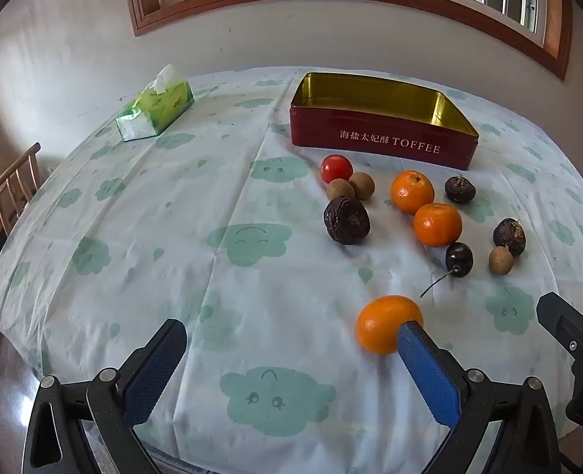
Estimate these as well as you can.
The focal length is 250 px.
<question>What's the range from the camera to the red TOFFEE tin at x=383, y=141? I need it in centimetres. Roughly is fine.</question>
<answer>From the viewpoint of this photo, the red TOFFEE tin at x=383, y=141 is 26 cm away.</answer>
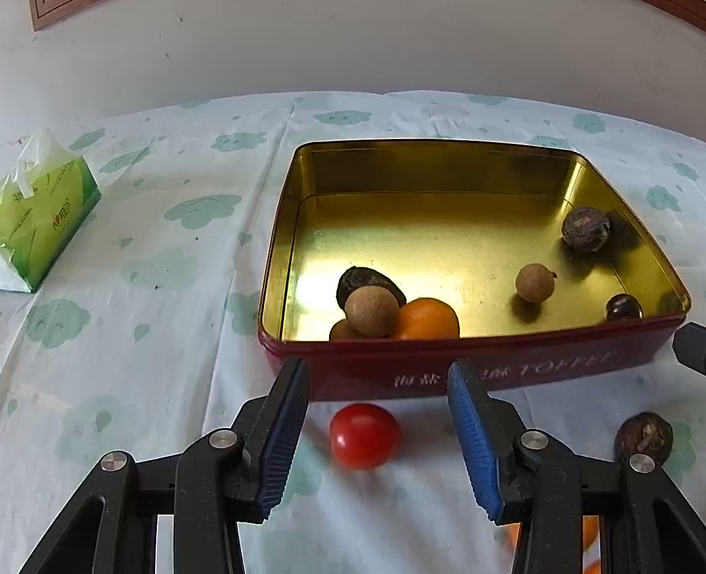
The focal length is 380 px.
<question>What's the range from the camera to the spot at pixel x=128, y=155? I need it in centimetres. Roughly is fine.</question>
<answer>From the viewpoint of this photo, the spot at pixel x=128, y=155 is 38 cm away.</answer>
